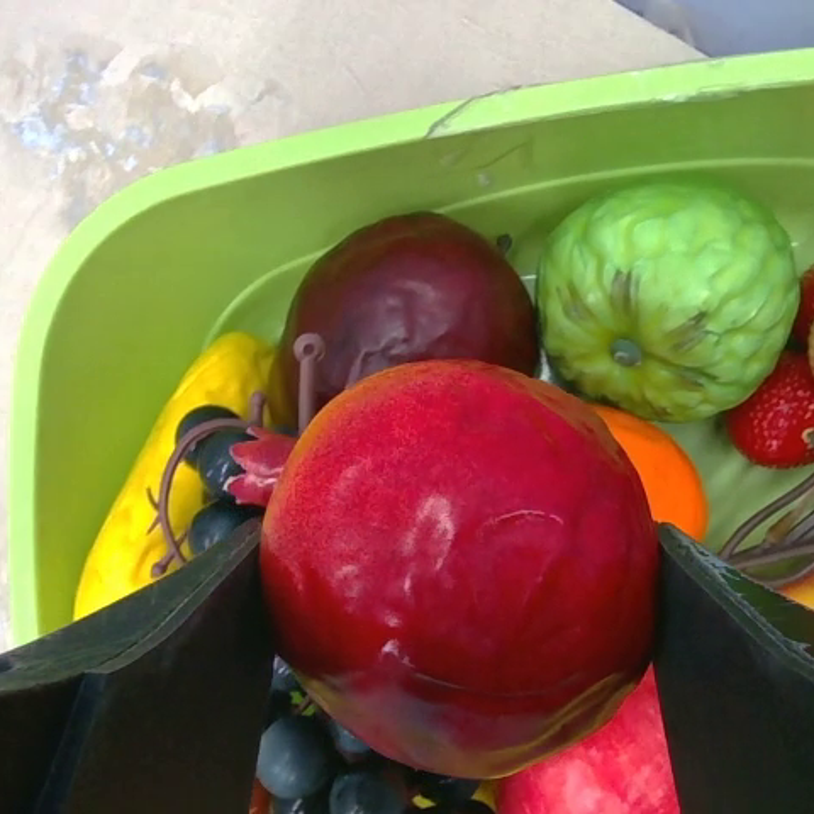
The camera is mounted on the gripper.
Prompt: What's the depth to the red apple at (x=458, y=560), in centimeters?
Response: Its depth is about 10.6 cm.

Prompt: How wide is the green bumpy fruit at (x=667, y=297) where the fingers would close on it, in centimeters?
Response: Somewhere near 7.0 cm.

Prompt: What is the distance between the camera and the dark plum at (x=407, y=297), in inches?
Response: That's 7.8 in.

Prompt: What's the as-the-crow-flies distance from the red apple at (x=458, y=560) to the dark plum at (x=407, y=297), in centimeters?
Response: Looks like 10.7 cm.

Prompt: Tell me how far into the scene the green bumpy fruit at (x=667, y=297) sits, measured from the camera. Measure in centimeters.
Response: 18.6 cm or so.

